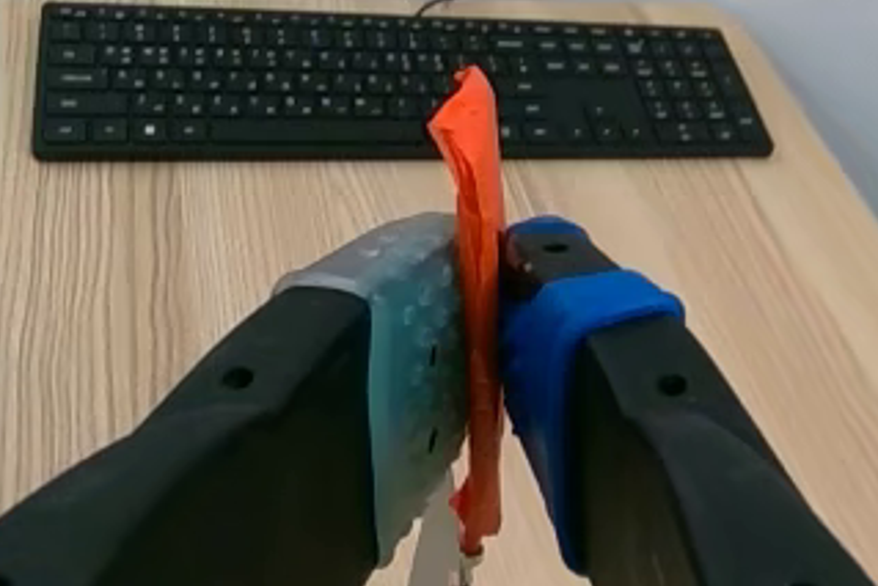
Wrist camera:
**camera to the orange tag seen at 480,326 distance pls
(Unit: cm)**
Estimated at 12.3 centimeters.

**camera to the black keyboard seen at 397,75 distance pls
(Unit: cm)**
Estimated at 61.3 centimeters.

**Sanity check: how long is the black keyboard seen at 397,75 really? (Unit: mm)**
That's around 406 millimeters.

